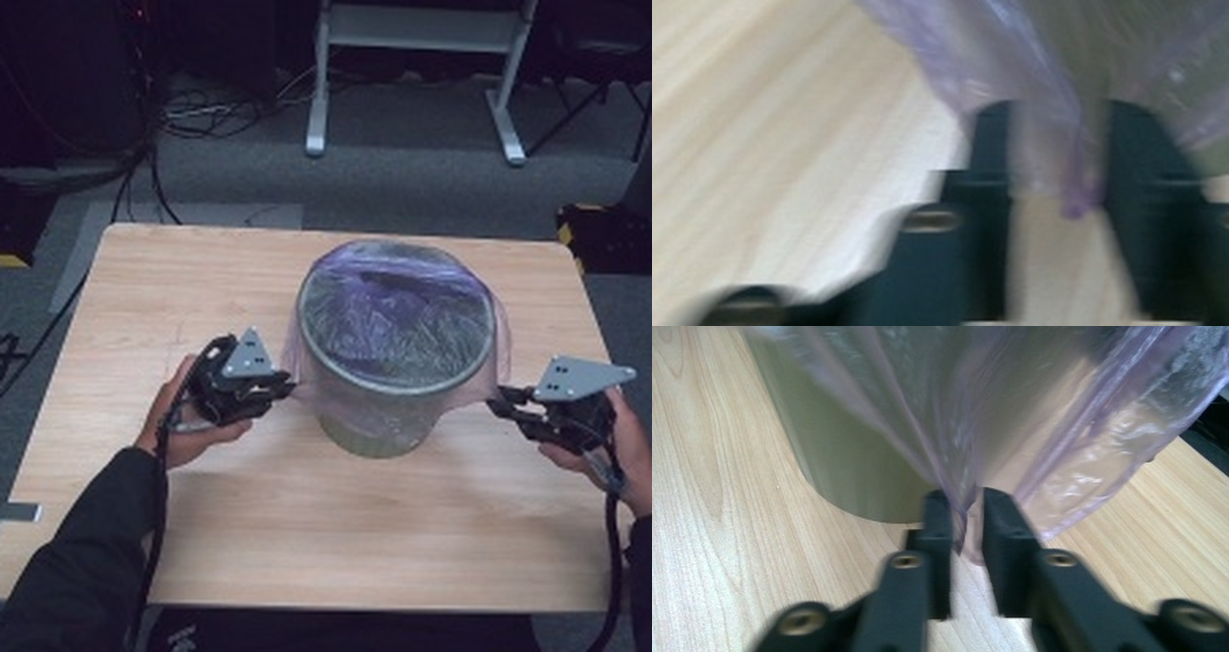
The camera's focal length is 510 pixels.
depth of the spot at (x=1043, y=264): 17.9 centimetres
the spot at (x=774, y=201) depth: 22.6 centimetres
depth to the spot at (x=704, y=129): 26.0 centimetres
